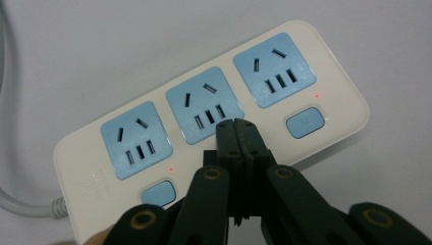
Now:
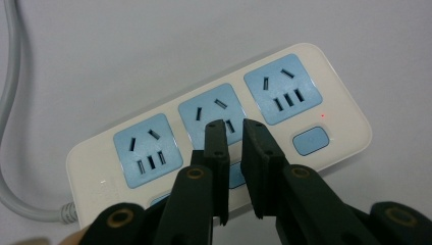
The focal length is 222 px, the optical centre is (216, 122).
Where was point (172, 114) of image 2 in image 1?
[160, 102]
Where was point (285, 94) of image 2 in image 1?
[277, 75]
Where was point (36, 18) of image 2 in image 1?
[17, 10]
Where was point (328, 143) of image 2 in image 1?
[323, 124]
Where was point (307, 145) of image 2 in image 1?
[301, 127]
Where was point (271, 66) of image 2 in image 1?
[261, 47]
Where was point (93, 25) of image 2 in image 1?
[77, 14]
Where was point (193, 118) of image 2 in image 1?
[181, 105]
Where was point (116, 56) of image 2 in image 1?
[103, 46]
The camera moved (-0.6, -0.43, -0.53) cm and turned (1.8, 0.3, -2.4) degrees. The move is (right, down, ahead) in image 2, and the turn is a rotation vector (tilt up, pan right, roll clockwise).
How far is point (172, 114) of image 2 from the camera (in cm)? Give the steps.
Match in image 1: (160, 102)
Lens distortion: small
With the camera's turn undone = (160, 102) rotated by (-1.8, -0.3, 2.4) degrees = (160, 107)
Disparity in x = 160 - 172 = -12 px
Pixels from centre = 160 - 216 = -56 px
Depth = (focal length * move right - pixels from centre * move ahead) / disparity = (222 * (-0.6) - (-56) * (-0.53)) / (-12) = (-133.2 - 29.68) / (-12) = -162.88 / (-12) = 13.6 cm
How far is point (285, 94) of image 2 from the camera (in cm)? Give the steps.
Match in image 1: (277, 75)
Lens distortion: small
With the camera's turn undone = (277, 75) rotated by (-1.8, -0.3, 2.4) degrees = (277, 85)
Disparity in y = 85 - 94 = -9 px, too small to triangulate
Depth: about 12.5 cm
